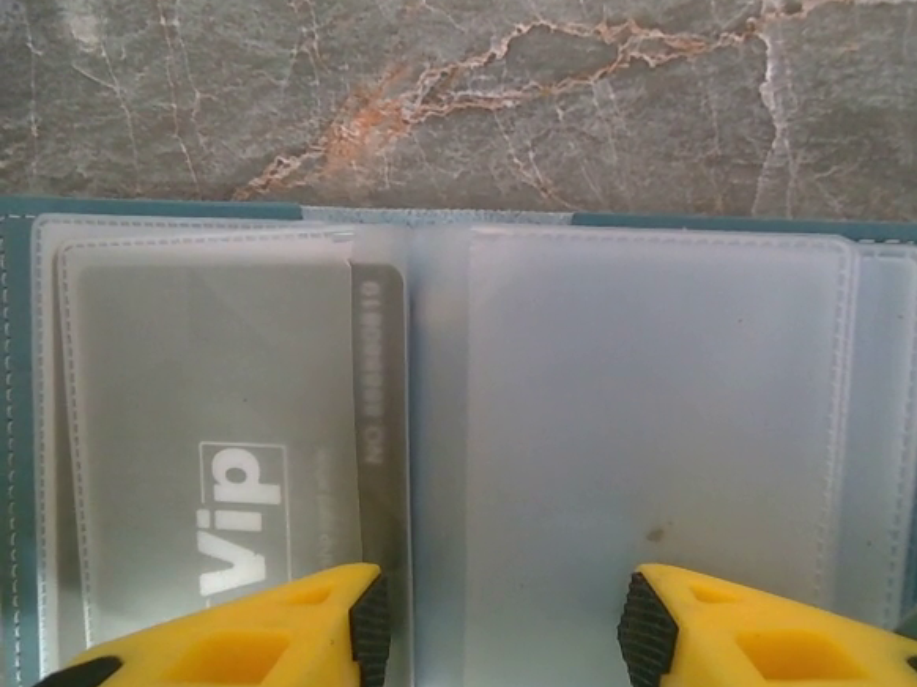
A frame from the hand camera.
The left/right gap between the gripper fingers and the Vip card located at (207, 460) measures 5 cm left.
